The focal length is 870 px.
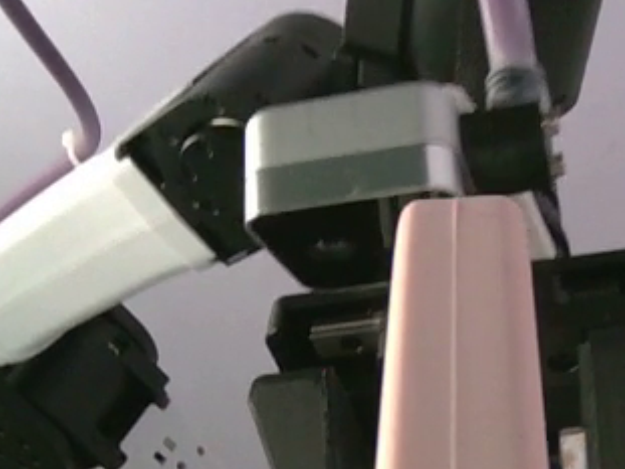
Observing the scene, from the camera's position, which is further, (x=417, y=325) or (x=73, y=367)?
(x=73, y=367)

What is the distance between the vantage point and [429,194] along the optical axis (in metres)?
0.157

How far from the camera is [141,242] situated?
0.352m

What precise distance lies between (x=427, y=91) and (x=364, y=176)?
0.020 m

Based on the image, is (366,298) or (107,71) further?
(107,71)

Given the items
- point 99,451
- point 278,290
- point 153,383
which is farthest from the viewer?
point 278,290

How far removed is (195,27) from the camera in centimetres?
74.9

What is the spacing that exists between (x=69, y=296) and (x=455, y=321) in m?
0.355

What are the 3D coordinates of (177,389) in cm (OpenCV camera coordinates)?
(-13.0, 15.5, 88.1)

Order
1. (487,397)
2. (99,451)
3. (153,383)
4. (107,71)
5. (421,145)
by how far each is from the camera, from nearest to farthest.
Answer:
(487,397) < (421,145) < (99,451) < (153,383) < (107,71)

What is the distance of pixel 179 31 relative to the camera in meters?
0.751

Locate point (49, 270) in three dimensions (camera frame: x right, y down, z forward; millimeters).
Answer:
(-110, 17, 395)

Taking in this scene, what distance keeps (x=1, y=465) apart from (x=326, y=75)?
0.315 metres

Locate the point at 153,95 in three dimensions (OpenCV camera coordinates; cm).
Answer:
(-12.7, -11.3, 77.3)

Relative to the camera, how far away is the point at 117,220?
0.351m

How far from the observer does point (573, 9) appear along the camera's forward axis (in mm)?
228

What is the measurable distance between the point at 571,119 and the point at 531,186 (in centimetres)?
61.4

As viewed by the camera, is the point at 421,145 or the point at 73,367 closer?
the point at 421,145

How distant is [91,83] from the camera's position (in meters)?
0.775

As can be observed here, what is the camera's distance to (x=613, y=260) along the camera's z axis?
20.3 cm

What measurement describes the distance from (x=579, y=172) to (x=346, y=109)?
638 millimetres

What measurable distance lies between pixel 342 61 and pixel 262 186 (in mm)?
119

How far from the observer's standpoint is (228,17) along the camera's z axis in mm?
743
